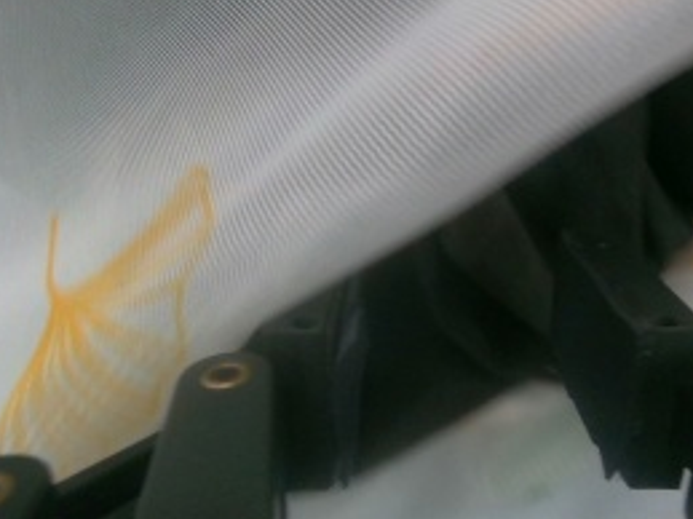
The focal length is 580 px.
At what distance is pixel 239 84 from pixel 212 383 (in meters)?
0.053

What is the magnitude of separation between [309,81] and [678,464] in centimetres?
7.6

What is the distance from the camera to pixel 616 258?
0.086 m

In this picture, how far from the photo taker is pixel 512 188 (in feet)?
0.383

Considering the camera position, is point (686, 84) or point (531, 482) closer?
point (686, 84)

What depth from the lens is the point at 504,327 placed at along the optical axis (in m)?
0.124

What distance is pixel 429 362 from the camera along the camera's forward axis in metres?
0.128

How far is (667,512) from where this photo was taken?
147 mm

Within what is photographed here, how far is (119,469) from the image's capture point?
6.6cm

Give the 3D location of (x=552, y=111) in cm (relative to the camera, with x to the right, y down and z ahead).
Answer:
(2.8, -2.1, 7.7)

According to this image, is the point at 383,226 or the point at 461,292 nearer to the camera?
the point at 383,226

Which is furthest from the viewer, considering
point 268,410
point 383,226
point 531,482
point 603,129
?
point 531,482

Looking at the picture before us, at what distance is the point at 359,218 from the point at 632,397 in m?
0.045

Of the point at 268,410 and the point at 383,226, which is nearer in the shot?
the point at 268,410

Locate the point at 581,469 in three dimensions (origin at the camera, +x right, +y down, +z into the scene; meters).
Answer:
(0.064, 0.057, 0.154)

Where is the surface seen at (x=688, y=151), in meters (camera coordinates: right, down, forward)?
(0.081, -0.026, 0.130)

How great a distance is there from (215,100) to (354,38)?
0.028 m

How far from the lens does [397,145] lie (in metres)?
0.083

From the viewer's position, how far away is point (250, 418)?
6.5 cm

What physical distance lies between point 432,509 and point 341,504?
23 mm

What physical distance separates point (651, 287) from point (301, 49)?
64 millimetres

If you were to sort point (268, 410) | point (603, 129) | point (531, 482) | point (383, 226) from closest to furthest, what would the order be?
1. point (268, 410)
2. point (383, 226)
3. point (603, 129)
4. point (531, 482)

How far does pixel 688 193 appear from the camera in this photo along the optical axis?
0.138 meters
